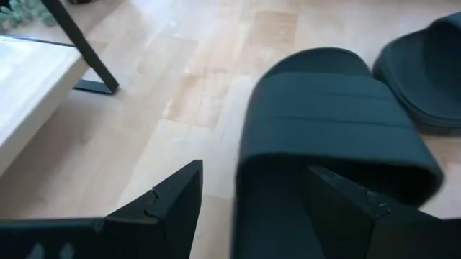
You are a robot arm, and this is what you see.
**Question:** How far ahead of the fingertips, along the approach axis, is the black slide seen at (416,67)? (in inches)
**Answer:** 3.6

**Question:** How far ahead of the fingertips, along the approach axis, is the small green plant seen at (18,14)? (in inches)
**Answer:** 7.9

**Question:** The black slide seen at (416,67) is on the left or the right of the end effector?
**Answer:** right

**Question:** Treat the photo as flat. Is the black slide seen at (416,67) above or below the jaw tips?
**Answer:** above

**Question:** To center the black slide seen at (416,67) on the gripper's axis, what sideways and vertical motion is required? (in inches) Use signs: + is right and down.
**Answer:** (5.2, -1.6)

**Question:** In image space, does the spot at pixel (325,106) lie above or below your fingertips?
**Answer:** above

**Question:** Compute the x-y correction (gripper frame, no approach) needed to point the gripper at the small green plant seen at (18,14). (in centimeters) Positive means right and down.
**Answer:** (-25.8, -9.2)

